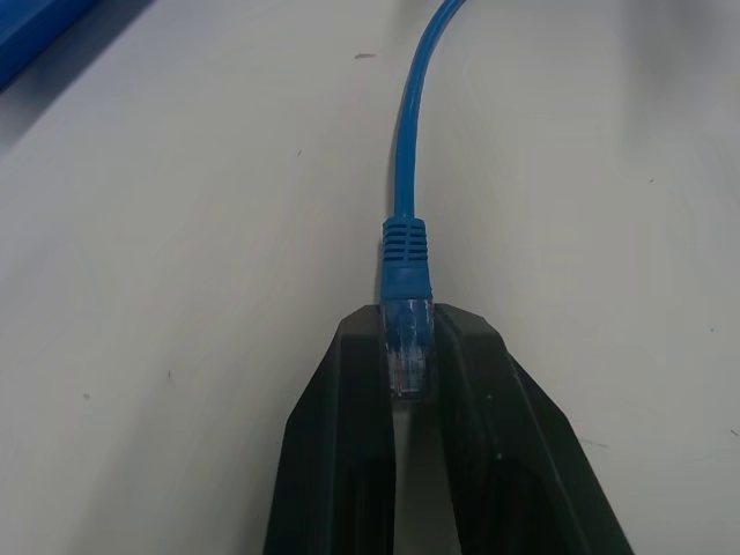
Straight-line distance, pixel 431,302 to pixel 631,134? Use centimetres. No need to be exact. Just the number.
8
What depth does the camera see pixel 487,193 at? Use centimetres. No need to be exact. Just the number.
11
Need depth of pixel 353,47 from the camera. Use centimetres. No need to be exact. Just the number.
14
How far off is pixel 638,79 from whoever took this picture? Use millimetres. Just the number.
136
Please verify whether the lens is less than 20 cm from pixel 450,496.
yes
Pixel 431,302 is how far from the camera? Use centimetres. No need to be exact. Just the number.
9
